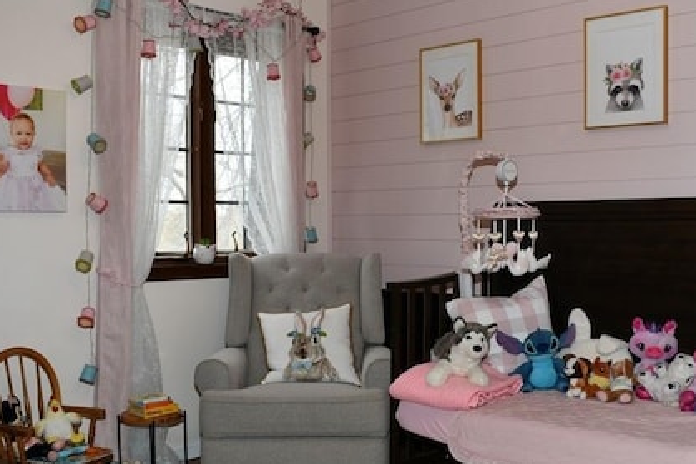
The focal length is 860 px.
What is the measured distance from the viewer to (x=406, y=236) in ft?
14.8

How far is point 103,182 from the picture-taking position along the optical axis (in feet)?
12.9

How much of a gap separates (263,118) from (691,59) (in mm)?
2111

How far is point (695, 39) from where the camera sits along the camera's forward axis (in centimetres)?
339

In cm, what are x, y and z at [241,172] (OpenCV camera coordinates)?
(-54, -30, 445)

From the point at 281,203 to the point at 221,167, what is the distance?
36cm

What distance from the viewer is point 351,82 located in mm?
4785

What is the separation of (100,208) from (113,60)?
2.16ft

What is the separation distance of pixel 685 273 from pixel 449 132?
1.41m

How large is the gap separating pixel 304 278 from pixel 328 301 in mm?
158

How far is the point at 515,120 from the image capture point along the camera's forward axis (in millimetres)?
4004

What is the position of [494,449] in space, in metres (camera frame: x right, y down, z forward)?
(0.51, 0.75, 2.94)

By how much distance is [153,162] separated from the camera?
4.04 metres

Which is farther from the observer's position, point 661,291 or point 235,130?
point 235,130

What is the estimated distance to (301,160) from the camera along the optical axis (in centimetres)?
462

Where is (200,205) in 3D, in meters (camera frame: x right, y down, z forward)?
(-0.73, -0.13, 4.33)

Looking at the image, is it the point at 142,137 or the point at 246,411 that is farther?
the point at 142,137

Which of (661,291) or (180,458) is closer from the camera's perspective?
(661,291)

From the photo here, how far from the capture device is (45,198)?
3.74 metres

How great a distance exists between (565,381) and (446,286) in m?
0.67

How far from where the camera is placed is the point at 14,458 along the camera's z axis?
129 inches
